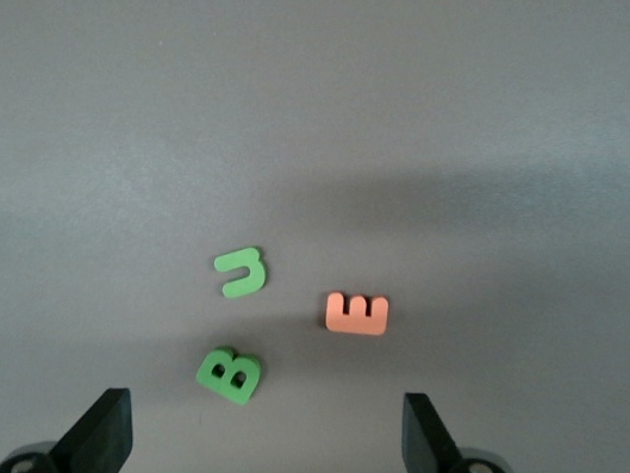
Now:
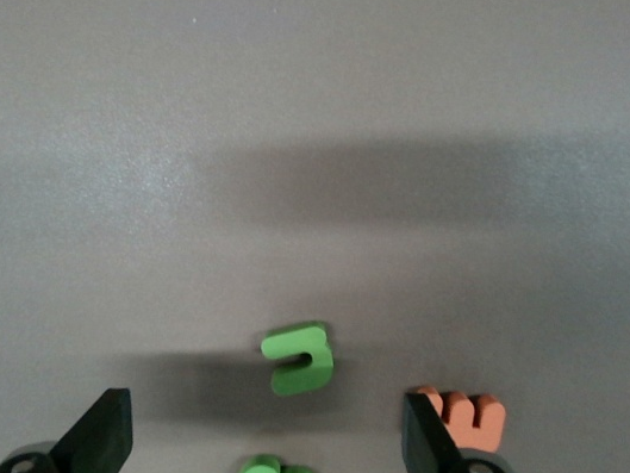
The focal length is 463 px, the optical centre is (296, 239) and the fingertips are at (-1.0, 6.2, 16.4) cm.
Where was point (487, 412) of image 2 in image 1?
[375, 304]
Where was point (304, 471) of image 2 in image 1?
[250, 356]
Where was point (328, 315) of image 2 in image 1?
[261, 240]
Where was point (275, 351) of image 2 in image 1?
[224, 266]
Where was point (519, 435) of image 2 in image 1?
[403, 324]
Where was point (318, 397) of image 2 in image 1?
[256, 298]
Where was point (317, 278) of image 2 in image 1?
[252, 214]
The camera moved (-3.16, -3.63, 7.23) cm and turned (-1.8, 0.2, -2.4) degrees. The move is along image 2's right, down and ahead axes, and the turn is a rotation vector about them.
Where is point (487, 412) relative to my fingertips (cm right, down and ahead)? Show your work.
In image 1: (375, 304)
Lens distortion: small
Corrected for the turn = (375, 304) rotated by (1.8, -0.2, 2.4) degrees = (371, 292)
Parallax in y = 292 - 412 = -120 px
Pixels from centre = 292 - 239 = 53 px
Depth = (focal length × move down - pixels from centre × move ahead) / parallax = (463 × (-3.63) - 53 × 7.23) / (-120) = (-1680.69 - 383.19) / (-120) = -2063.88 / (-120) = 17.2 cm
Right of the camera = (x - centre x) × depth / focal length = (487 - 296) × 17.2 / 463 = 7.1 cm
Down from the camera = (y - centre y) × depth / focal length = (412 - 239) × 17.2 / 463 = 6.4 cm
From the fingertips = (right, down, depth) - fingertips = (7.1, 6.4, 17.2) - (-1.0, 6.2, 16.4) = (8.1, 0.2, 0.8) cm
Between the fingers? no
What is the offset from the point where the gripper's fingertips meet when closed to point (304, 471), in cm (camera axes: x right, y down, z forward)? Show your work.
In image 1: (250, 356)
Lens distortion: small
Corrected for the turn = (250, 356) rotated by (1.8, -0.2, 2.4) degrees = (244, 339)
Parallax in y = 339 - 471 = -132 px
Pixels from centre = 339 - 239 = 100 px
Depth = (focal length × move down - pixels from centre × move ahead) / parallax = (463 × (-3.63) - 100 × 7.23) / (-132) = (-1680.69 - 723) / (-132) = -2403.69 / (-132) = 18.2 cm
Right of the camera = (x - centre x) × depth / focal length = (304 - 296) × 18.2 / 463 = 0.3 cm
Down from the camera = (y - centre y) × depth / focal length = (471 - 239) × 18.2 / 463 = 9.1 cm
From the fingertips = (right, down, depth) - fingertips = (0.3, 9.1, 18.2) - (-1.0, 6.2, 16.4) = (1.3, 2.9, 1.8) cm
Between the fingers? no
